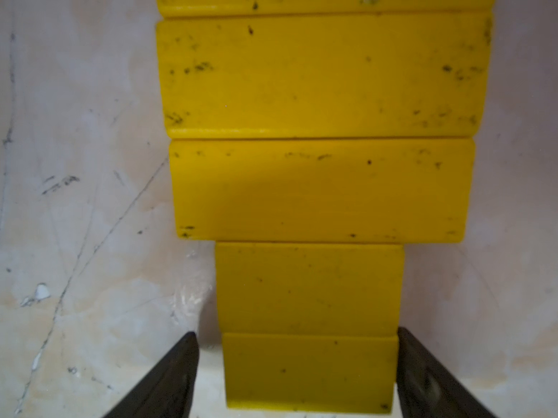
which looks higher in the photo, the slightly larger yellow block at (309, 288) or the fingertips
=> the slightly larger yellow block at (309, 288)
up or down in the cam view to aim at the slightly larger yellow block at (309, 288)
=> up
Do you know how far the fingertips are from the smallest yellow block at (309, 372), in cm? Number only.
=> 1.4
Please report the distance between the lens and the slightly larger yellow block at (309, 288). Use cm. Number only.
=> 7.9
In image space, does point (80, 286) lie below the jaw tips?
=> no
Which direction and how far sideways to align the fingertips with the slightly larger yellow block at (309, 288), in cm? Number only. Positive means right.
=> 0.7
